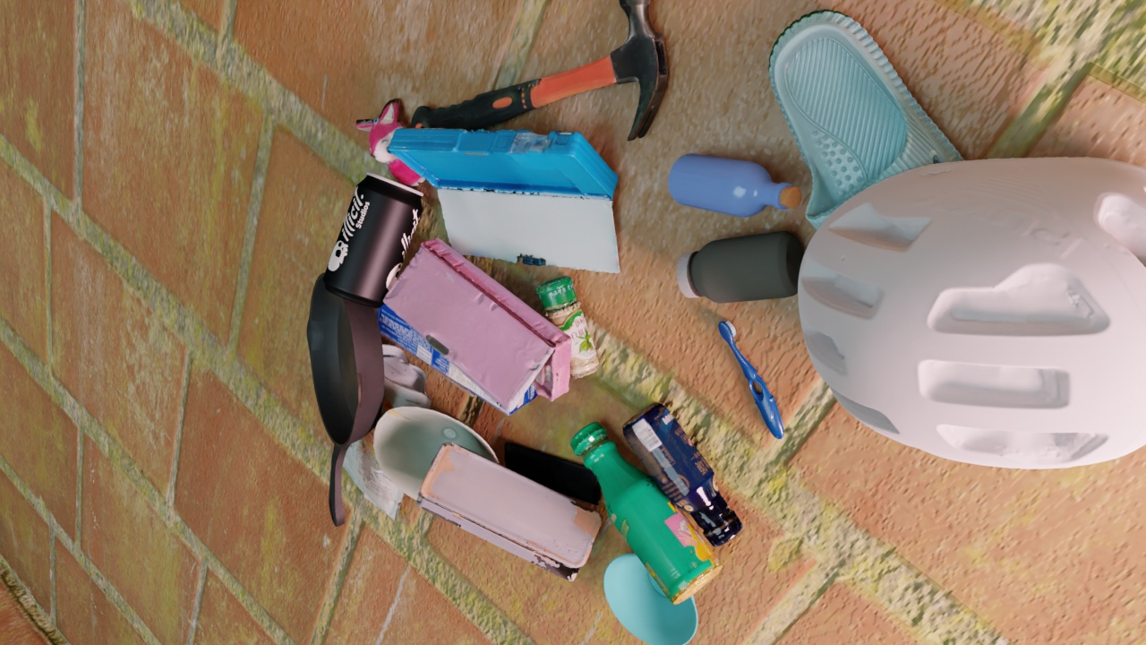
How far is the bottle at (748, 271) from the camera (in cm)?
75.3
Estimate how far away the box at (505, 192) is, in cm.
88.3
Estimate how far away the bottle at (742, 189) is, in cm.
71.2
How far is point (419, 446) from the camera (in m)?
1.02
